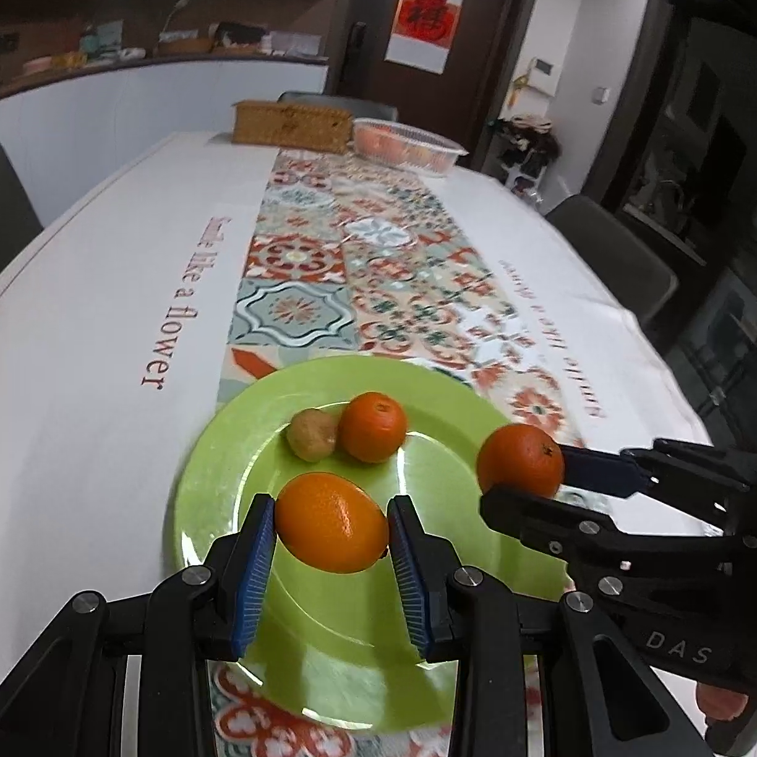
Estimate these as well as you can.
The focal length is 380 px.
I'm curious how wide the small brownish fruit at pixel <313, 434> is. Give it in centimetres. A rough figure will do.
about 3 centimetres

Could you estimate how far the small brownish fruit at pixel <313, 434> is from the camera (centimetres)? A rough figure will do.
about 20 centimetres

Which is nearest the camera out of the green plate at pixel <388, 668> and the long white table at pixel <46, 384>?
the green plate

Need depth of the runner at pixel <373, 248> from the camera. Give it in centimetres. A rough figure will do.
about 40 centimetres

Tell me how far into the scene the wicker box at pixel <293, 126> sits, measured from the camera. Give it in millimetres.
about 639 millimetres

